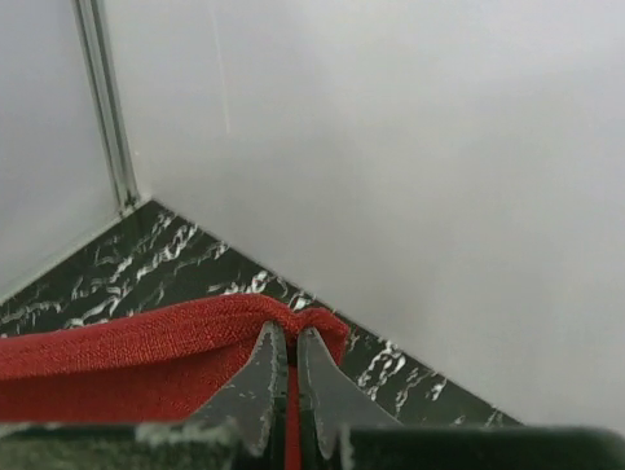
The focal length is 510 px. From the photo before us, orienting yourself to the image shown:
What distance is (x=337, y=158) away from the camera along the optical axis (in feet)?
2.015

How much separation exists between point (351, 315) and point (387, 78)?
1.272ft

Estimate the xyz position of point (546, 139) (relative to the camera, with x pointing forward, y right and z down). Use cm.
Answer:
(46.1, 20.9, -8.5)

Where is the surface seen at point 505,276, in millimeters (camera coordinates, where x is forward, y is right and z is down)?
(575, 217, 47)

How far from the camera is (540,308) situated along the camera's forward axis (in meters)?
0.572

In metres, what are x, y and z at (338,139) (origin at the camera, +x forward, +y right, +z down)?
(0.595, 0.029, -0.110)

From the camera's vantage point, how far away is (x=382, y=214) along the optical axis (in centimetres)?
62.5

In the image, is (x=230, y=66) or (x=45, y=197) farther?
(x=45, y=197)

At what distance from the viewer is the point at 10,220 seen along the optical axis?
75.4 centimetres

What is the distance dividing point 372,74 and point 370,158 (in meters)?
0.098

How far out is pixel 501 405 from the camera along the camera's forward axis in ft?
2.323

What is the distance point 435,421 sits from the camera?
684 millimetres

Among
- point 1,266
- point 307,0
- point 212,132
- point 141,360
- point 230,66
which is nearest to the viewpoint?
point 141,360

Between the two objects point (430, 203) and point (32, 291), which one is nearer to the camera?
point (430, 203)

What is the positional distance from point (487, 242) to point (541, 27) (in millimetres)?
226

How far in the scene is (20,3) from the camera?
61.9cm

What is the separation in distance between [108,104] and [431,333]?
59.6 cm

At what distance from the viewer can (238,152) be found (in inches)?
27.96

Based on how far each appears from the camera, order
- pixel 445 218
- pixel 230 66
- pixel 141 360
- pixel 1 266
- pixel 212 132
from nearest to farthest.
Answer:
pixel 141 360 < pixel 445 218 < pixel 230 66 < pixel 212 132 < pixel 1 266

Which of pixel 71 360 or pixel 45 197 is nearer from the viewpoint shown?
pixel 71 360

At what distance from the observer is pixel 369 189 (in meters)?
0.613

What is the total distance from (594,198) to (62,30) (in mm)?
675

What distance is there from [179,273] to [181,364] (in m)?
0.671
